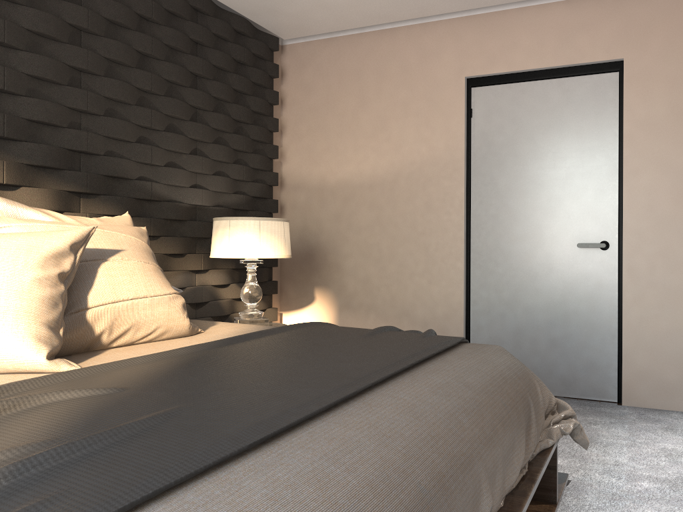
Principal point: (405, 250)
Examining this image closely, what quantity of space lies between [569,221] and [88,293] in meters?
2.82

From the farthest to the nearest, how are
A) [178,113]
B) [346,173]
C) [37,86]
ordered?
[346,173] > [178,113] > [37,86]

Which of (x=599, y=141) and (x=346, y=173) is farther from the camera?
(x=346, y=173)

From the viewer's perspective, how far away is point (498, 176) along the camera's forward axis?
3894 millimetres

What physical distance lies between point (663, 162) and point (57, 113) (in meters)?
3.21

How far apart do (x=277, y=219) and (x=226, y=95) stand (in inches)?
41.1

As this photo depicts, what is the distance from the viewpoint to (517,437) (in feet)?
5.44

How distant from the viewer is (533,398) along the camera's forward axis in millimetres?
1967

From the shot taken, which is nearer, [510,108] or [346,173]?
[510,108]

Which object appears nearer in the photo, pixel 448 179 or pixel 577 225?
pixel 577 225

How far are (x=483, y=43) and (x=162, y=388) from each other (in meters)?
3.29

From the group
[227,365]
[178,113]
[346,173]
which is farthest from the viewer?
[346,173]

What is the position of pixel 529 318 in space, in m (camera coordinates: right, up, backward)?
(0.80, -0.44, -3.81)

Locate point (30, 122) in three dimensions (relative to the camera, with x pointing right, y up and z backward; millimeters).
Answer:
(-1674, 570, -2616)

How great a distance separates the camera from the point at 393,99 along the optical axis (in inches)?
163

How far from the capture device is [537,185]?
12.4ft

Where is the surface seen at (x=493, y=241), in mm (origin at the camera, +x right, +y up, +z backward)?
(585, 57, -3905)

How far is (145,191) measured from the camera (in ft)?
10.5

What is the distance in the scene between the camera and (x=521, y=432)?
1.70 meters

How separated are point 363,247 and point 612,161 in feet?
5.82

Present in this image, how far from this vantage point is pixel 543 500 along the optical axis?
82.9 inches

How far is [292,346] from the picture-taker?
1756mm

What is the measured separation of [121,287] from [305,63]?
9.98 feet
